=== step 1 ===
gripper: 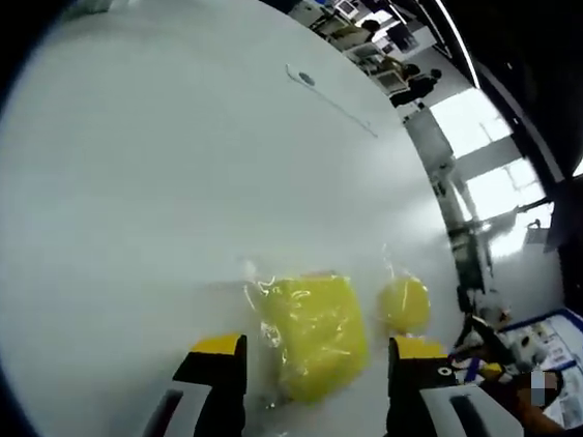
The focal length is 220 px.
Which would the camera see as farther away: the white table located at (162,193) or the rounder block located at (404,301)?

the rounder block

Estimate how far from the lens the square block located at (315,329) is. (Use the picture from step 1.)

5.2 inches

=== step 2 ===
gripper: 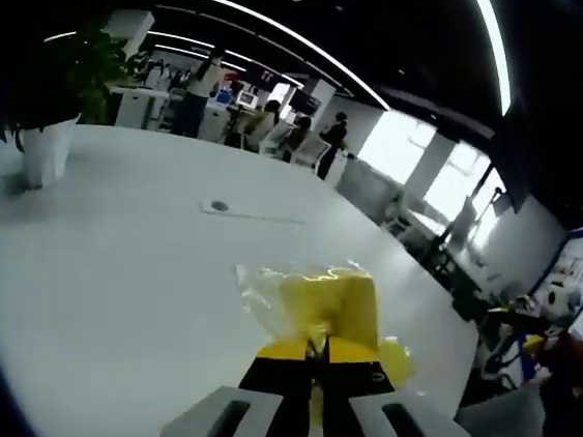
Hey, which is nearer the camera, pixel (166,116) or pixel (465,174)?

pixel (166,116)

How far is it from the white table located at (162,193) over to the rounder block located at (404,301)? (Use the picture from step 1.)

10.7 inches

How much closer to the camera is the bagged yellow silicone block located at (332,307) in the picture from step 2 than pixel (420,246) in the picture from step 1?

12.1 inches

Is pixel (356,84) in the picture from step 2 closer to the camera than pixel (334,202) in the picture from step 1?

no

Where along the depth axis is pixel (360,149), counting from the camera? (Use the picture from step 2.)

199.9 inches

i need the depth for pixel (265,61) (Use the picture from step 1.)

11.4 inches

